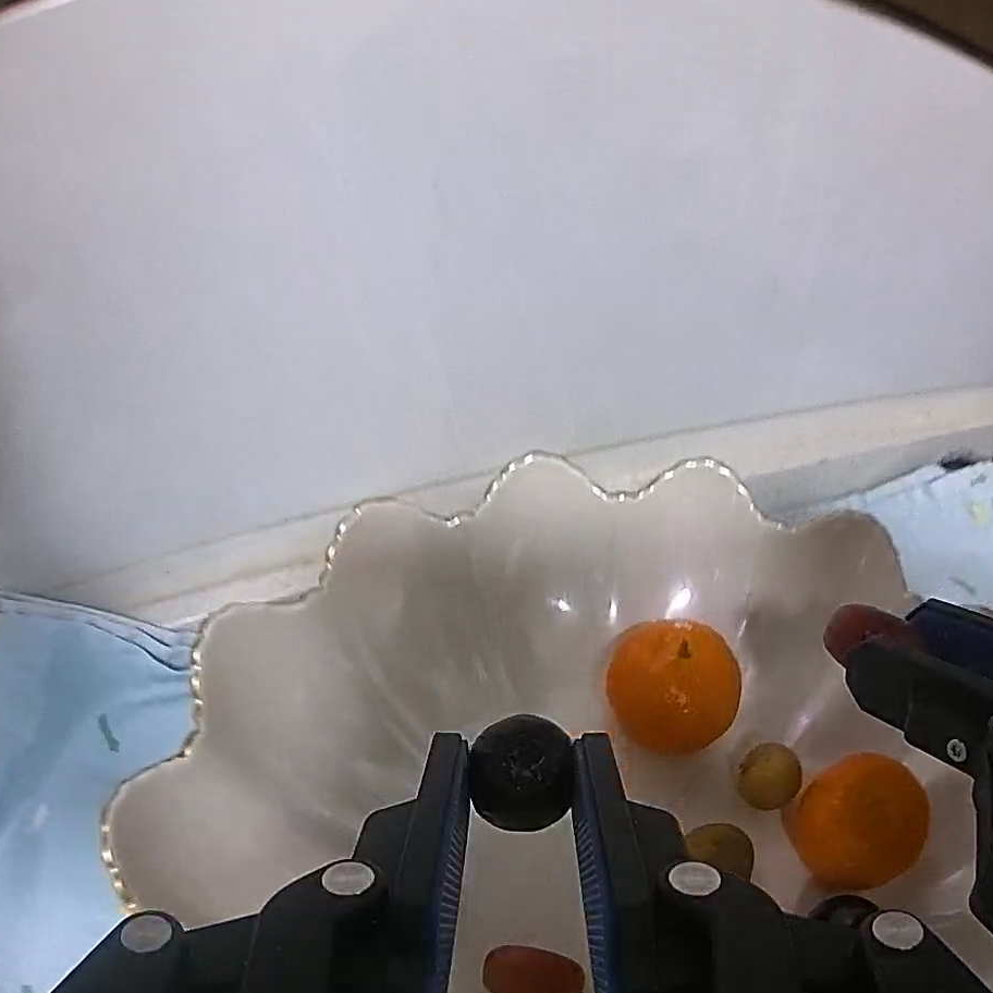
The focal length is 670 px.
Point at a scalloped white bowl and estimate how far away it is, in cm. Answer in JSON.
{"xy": [419, 551], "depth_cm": 22.0}
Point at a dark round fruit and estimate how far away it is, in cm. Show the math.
Location: (523, 774)
Edges: (522, 714), (522, 832)
Apparent size = 832 - 714 = 118 px
True size ~ 2.2 cm
Distance from the camera = focal length * true size / apparent size = 670 * 2.2 / 118 = 12.5 cm
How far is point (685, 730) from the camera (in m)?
0.21
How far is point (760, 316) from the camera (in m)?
0.24
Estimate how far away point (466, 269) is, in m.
0.18
